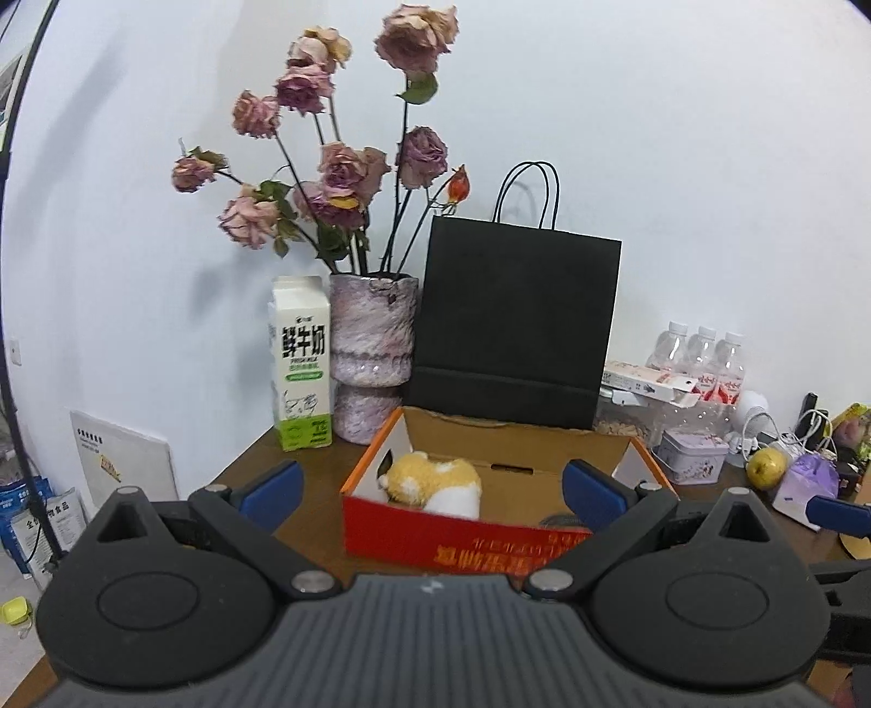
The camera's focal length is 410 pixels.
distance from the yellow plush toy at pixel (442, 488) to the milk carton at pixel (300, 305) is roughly 28.4 cm
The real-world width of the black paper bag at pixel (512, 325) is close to 24.9 cm.
